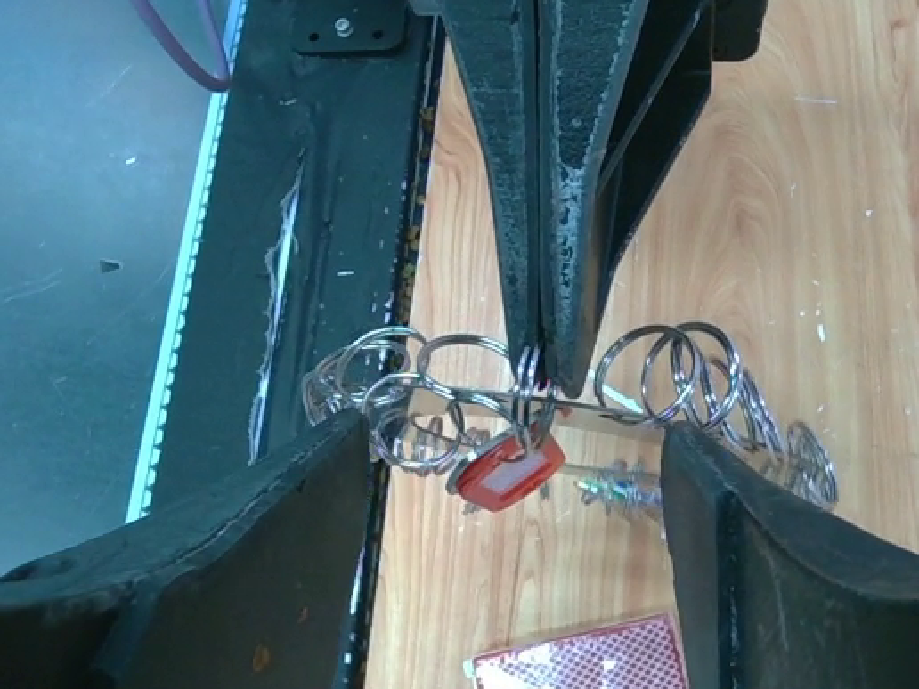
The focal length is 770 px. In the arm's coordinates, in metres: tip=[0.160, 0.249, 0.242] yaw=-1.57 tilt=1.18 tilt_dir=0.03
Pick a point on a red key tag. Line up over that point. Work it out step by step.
Red key tag: at (497, 478)
Where the gripper would land: (513, 433)
Offset right in the picture: about -0.004 m
Offset up in the picture: about -0.008 m
Picture right, in the arm's axes = (cos(yaw), sin(yaw)) = (cos(-1.57), sin(-1.57)) = (0.001, -1.000)
Picture up, in the arm's axes = (-sin(yaw), cos(yaw)) = (1.000, 0.001)
Move = offset right * picture right + offset up * picture up = -0.004 * (0.001, -1.000) + (-0.008) * (1.000, 0.001) = (-0.008, 0.004) m
New position = tip + move = (0.160, 0.249) + (-0.008, 0.004) = (0.152, 0.253) m
Length of the move = sqrt((-0.008)^2 + 0.004^2) = 0.009 m
Already lined up (within 0.02 m)? 0.009 < 0.02, so yes
